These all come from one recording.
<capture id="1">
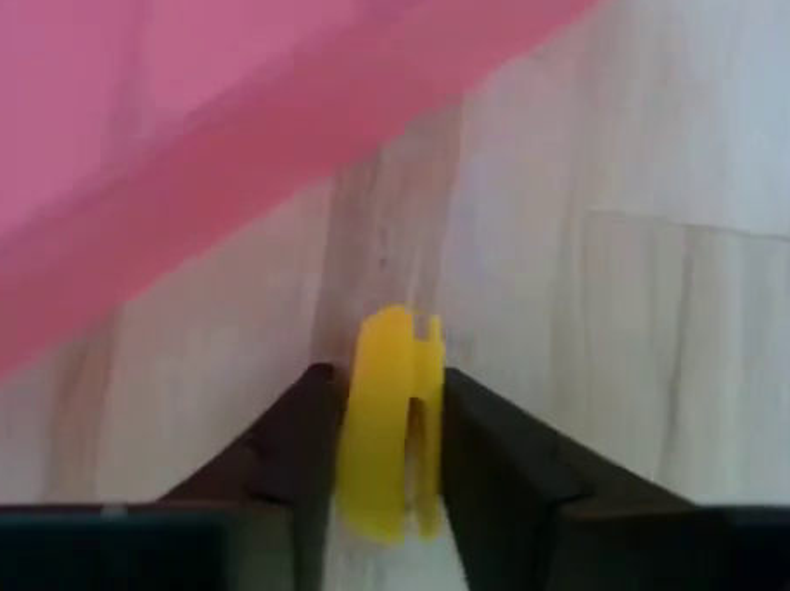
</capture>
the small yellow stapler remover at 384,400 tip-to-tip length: 3.7 centimetres.
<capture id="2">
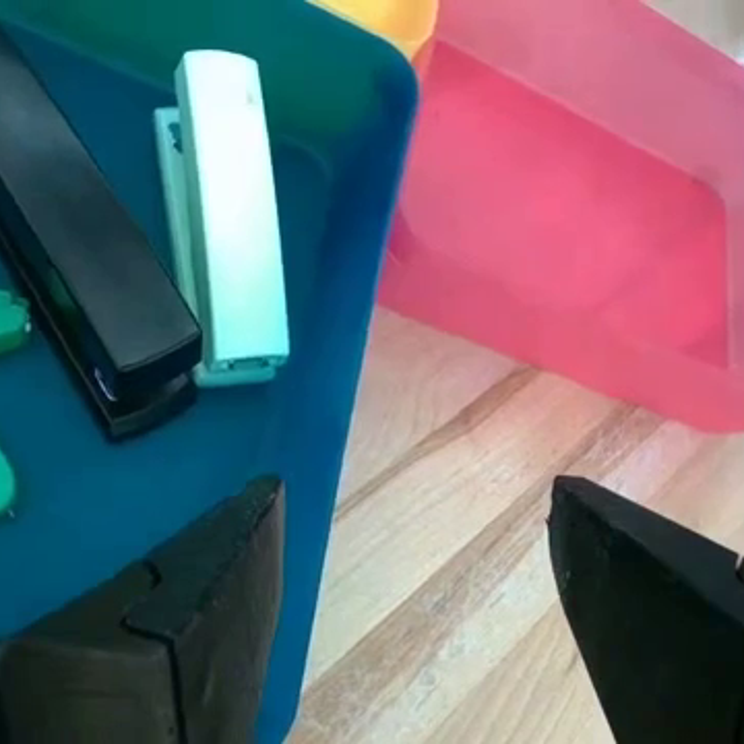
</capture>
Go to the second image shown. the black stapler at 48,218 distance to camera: 20.1 centimetres.
